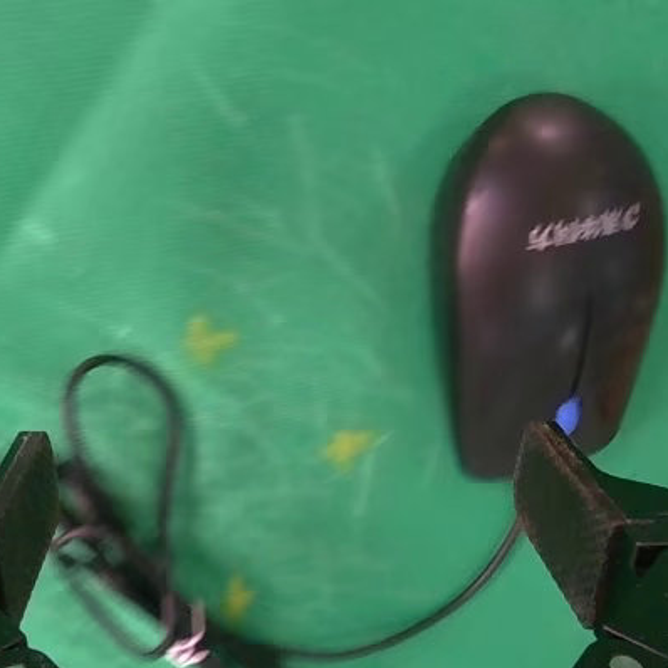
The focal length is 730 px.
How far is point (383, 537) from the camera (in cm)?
23.6
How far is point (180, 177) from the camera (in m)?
0.185
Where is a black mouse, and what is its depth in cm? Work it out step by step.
Position in the image: (546, 235)
Edge pixels: (435, 288), (661, 281)
Size in pixels = √((661 − 435)² + (288 − 281)²) = 226 px
Actual size ≈ 5.8 cm
Depth = focal length × actual size ÷ size in pixels = 730 × 5.8 ÷ 226 = 18.7 cm
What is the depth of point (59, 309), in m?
0.189
